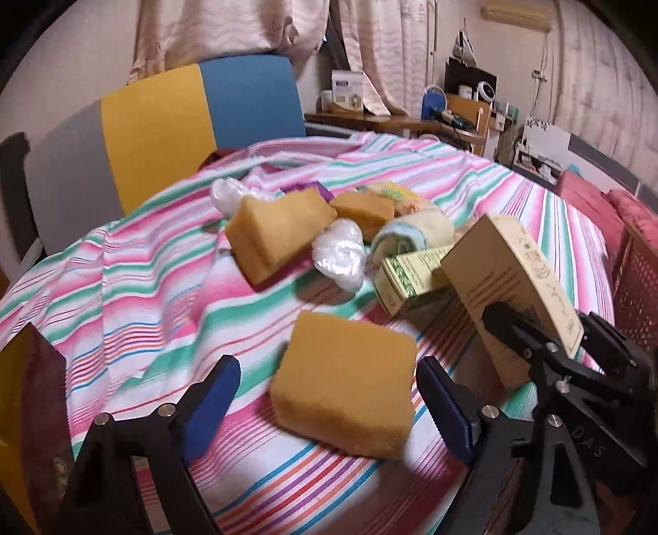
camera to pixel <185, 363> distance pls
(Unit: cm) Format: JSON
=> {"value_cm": 14}
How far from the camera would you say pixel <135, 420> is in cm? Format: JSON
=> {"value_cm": 6}
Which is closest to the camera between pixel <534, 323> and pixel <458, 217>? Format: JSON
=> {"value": "pixel <534, 323>"}
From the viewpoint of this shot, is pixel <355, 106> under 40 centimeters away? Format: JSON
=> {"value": false}
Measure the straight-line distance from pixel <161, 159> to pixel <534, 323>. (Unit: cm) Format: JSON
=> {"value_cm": 93}
